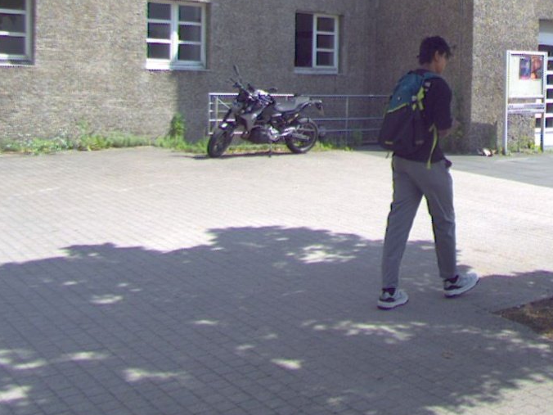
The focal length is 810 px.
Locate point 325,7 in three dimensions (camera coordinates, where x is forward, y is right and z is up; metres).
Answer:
(15.93, 0.94, 3.79)

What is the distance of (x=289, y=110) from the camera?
13218mm

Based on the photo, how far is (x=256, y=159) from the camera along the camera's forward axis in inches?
504

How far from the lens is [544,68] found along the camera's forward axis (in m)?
14.5

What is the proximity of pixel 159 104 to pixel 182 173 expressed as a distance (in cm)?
368

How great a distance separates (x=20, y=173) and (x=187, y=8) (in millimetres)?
7096

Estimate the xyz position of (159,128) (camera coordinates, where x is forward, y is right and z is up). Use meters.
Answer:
(14.55, -1.97, 1.33)

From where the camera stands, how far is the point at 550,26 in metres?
15.7

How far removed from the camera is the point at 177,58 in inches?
663

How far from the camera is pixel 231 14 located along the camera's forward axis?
15.0m

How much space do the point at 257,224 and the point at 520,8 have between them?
9.19 metres

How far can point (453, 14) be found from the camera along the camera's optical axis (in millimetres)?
14588

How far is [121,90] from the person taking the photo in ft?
46.4

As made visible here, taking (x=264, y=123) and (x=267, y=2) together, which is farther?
(x=267, y=2)

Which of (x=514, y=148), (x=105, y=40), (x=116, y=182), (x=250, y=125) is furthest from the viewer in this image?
(x=514, y=148)

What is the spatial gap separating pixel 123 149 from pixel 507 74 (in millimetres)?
6692

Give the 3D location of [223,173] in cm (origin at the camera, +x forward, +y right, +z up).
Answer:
(1129, -67, 46)

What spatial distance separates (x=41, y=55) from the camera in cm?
1341

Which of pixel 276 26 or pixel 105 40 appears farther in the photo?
pixel 276 26

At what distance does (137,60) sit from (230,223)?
6.97 meters

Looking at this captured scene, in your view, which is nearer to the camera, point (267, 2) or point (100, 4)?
point (100, 4)

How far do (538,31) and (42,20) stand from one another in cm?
890

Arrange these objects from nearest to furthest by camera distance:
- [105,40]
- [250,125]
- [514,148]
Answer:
[250,125], [105,40], [514,148]
